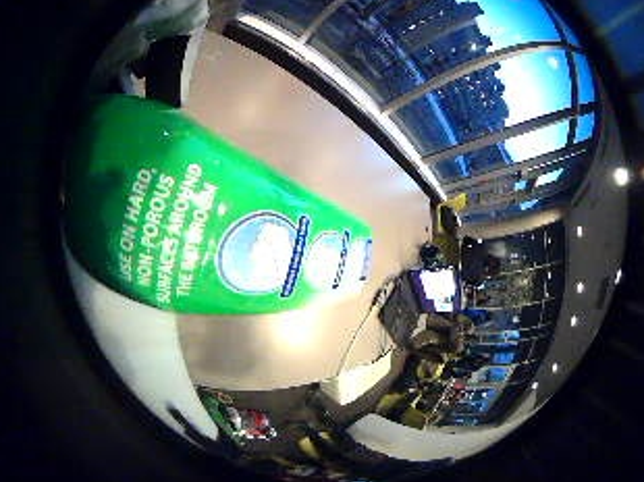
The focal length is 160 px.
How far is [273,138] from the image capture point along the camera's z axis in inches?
13.40

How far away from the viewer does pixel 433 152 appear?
182.1cm

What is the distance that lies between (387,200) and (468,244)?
143.5 cm

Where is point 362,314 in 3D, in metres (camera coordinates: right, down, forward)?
(0.128, 0.255, 0.510)

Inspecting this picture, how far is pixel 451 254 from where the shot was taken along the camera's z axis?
102.8 centimetres

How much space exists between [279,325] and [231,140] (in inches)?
17.11

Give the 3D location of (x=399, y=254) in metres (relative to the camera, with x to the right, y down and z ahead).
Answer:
(0.346, 0.073, 0.660)

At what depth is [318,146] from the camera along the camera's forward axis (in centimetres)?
41.8

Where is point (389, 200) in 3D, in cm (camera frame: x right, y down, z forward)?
(29.9, -17.2, 63.4)

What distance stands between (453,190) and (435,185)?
0.729m

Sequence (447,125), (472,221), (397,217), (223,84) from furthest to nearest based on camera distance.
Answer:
(472,221) > (447,125) > (397,217) > (223,84)

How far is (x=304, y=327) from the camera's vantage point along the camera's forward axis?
38.7 cm

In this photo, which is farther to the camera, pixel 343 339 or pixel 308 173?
pixel 343 339

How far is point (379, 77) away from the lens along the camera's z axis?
97.6 cm

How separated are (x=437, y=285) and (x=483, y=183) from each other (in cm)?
317.5

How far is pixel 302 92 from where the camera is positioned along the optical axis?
0.376 metres

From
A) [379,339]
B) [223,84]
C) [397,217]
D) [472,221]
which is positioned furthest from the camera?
[472,221]

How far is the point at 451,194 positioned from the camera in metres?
2.496

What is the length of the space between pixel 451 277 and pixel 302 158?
0.729m

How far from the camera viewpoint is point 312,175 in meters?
0.408

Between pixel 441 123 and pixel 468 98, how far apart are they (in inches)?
20.89

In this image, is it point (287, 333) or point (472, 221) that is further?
point (472, 221)
